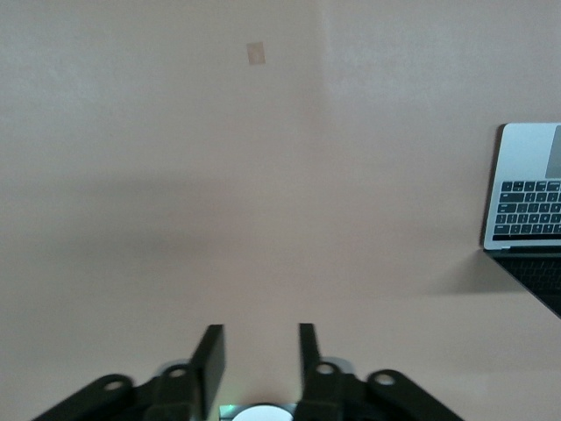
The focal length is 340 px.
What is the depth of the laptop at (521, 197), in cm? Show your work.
Physical size ≈ 24.6 cm
Endpoints: (521, 123), (521, 283)
Size in the image = 283 − 123 = 160 px
Depth = focal length × physical size ÷ size in the image = 340 × 24.6 ÷ 160 = 52.3 cm
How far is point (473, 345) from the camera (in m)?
0.641
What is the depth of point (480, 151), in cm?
53.8
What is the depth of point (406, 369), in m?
0.652
